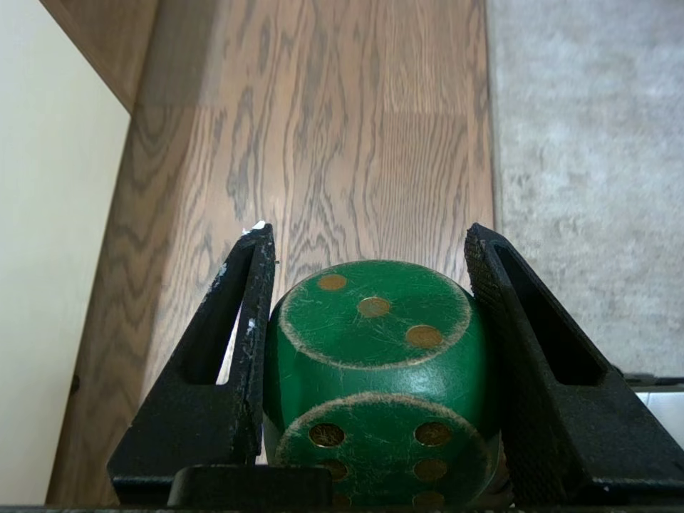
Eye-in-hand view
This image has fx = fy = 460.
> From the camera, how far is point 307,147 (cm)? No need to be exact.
71cm
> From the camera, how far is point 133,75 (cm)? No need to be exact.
59cm
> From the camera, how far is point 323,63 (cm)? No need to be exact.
74cm
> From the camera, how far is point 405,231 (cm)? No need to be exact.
68cm
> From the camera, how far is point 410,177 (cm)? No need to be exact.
70cm
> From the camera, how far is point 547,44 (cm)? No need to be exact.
75cm
